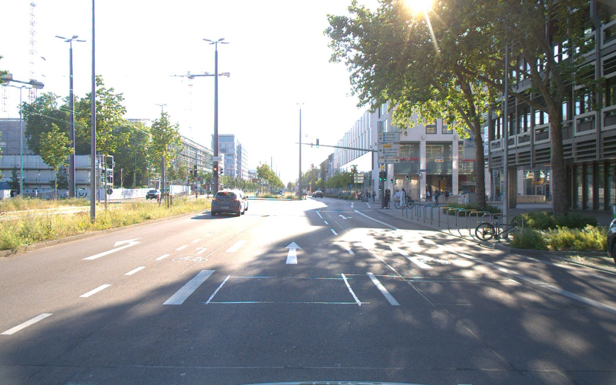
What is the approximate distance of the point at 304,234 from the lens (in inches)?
744

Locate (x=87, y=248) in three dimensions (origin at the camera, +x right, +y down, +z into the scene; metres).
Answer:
(-5.77, 1.43, 13.25)

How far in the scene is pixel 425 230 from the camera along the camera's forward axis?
23.0 m

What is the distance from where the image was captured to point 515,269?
452 inches

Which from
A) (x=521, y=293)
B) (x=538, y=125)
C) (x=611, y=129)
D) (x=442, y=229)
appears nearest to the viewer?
(x=521, y=293)

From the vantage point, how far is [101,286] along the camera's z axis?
27.3 ft

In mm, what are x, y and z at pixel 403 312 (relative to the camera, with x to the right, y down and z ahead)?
(1187, 1545, 6822)

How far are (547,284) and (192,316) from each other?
6.48 meters

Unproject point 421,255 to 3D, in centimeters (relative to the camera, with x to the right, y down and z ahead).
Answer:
(282, 165, 1353)

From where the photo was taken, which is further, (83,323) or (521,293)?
(521,293)

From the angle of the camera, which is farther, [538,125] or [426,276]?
[538,125]

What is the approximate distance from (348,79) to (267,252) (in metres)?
13.9

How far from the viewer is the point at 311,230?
2107 cm

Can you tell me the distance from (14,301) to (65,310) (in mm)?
1069

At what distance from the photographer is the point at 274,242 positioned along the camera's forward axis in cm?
1585

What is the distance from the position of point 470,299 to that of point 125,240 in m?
10.9

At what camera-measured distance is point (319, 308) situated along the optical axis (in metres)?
7.07

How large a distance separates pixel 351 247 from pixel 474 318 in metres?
8.45

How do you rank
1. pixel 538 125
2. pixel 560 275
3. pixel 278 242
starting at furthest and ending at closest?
pixel 538 125
pixel 278 242
pixel 560 275

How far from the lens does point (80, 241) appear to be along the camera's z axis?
48.1 ft

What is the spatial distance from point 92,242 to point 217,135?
33.6 metres

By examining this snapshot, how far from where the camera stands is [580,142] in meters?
29.4

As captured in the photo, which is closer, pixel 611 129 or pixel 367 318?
pixel 367 318
